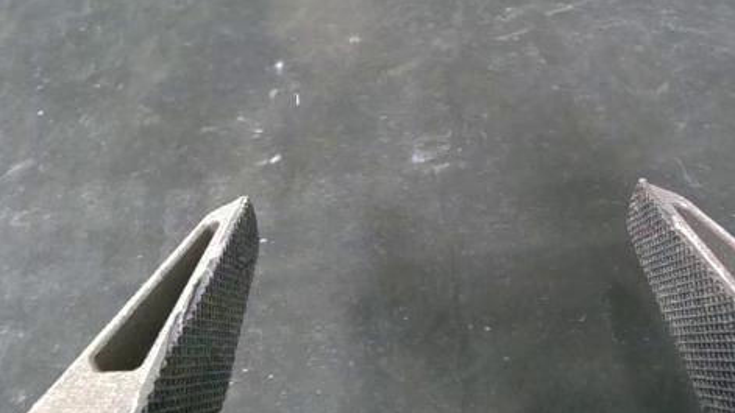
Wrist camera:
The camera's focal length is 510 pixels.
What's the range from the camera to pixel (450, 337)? About 19.0 cm from the camera.
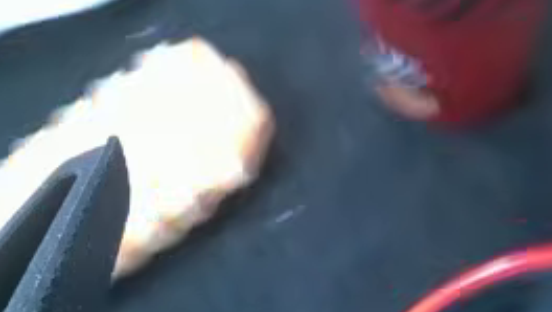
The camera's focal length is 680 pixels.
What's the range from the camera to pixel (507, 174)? About 24.0 cm from the camera.
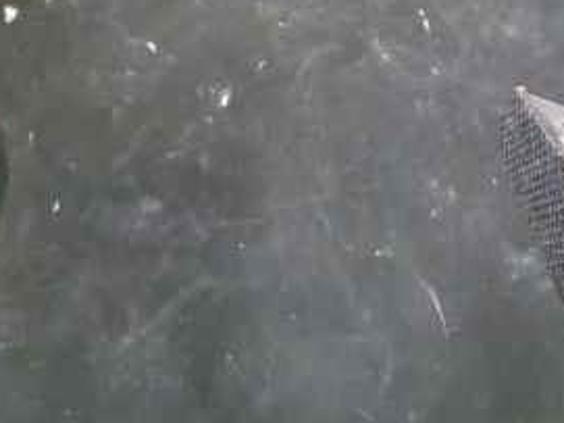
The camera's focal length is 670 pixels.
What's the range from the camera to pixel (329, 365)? About 24.8 cm from the camera.
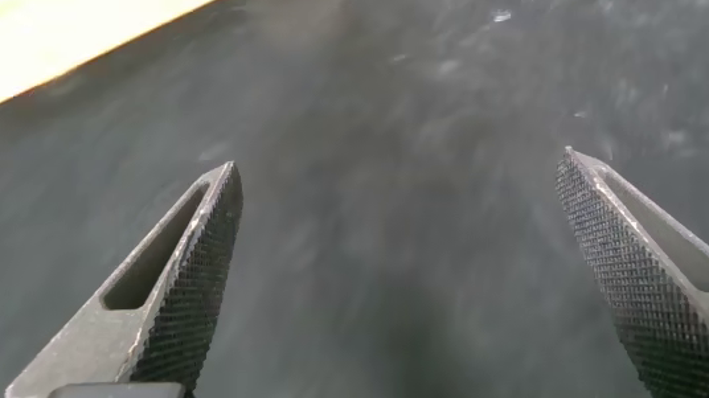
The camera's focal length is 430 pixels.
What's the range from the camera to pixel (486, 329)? About 24.0 cm from the camera.
